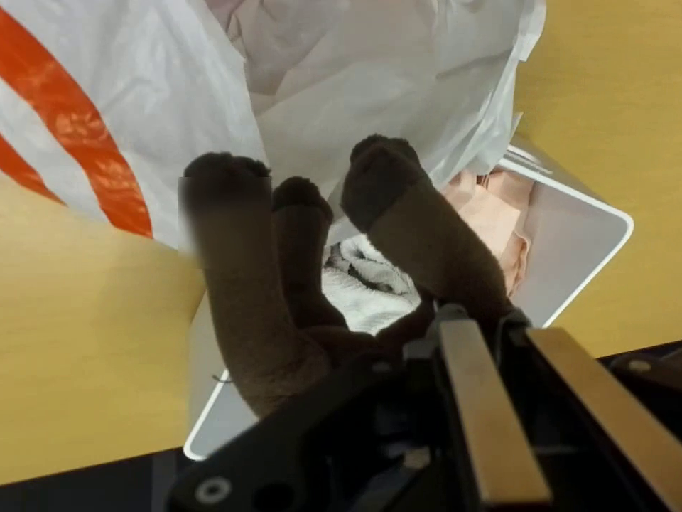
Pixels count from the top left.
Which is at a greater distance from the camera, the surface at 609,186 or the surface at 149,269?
the surface at 609,186
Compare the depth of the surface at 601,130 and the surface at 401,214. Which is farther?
the surface at 601,130
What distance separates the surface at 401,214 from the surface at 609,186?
0.59 m
